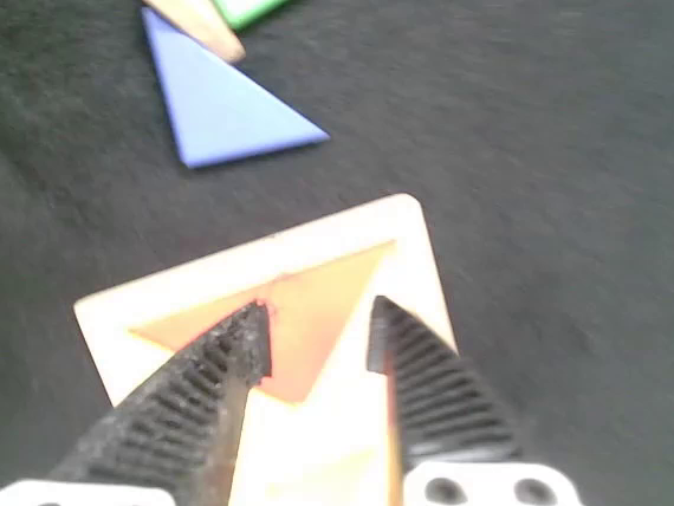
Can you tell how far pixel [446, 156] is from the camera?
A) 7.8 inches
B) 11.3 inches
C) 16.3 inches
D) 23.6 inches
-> A)
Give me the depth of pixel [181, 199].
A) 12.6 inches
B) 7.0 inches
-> B)
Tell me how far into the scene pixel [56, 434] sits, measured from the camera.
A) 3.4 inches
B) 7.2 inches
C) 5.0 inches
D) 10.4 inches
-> B)
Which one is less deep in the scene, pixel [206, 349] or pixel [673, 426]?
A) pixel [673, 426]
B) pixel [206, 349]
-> B)
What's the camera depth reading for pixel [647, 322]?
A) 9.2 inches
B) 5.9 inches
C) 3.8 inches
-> A)
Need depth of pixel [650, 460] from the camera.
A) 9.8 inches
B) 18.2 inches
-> A)
